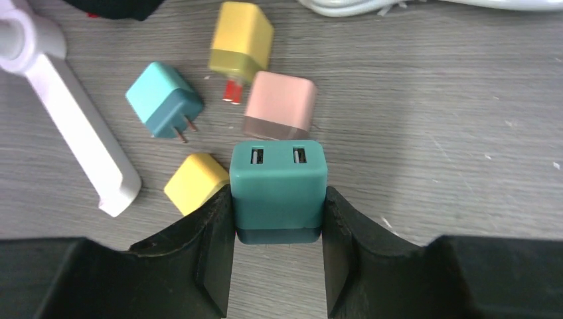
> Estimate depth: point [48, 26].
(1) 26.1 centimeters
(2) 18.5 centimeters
(1)
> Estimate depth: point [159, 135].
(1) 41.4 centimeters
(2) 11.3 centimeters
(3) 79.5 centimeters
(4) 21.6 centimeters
(4)
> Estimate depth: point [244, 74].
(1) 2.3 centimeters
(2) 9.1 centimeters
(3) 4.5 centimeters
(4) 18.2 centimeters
(4)
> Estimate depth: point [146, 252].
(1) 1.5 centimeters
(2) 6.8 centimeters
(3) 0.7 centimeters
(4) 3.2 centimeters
(2)
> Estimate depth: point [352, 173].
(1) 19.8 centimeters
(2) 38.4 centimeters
(1)
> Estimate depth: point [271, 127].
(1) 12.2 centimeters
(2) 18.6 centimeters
(2)
